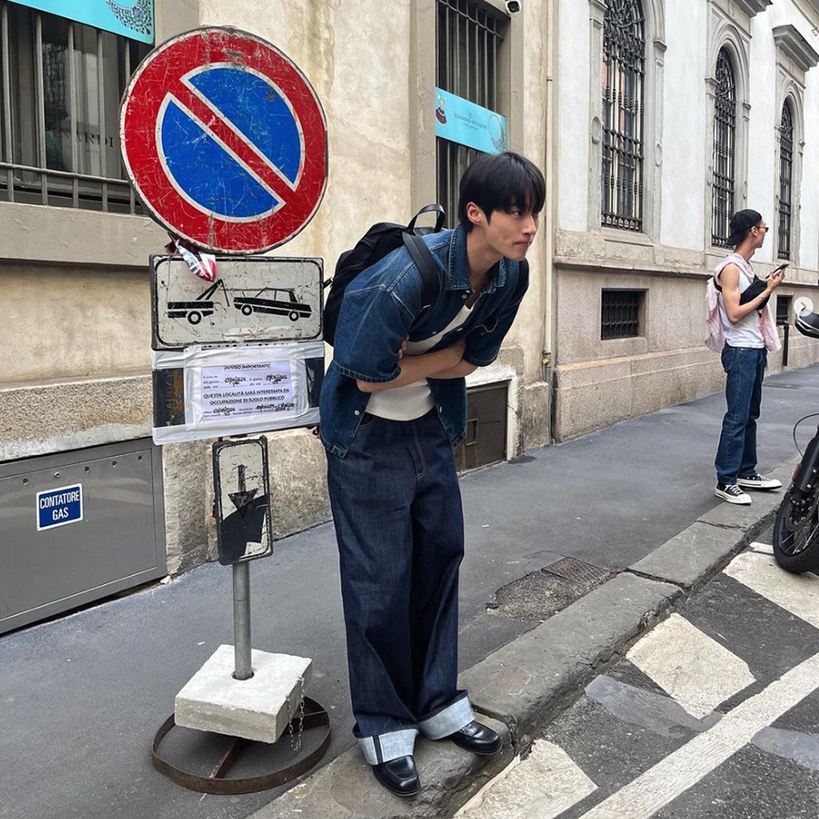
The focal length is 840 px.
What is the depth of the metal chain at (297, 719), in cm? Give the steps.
Edge pixels: (300, 679), (295, 751)
True span ≈ 24.6 cm
Apparent span = √((300 − 295)² + (751 − 679)²) = 72 px
Depth = focal length × true span / apparent span = 840 × 24.6 / 72 = 287.0 cm
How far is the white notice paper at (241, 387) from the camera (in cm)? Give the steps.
Edge pixels: (200, 393), (293, 386)
True span ≈ 29.2 cm
Apparent span = √((293 − 200)² + (393 − 386)²) = 93 px
Depth = focal length × true span / apparent span = 840 × 29.2 / 93 = 263.7 cm
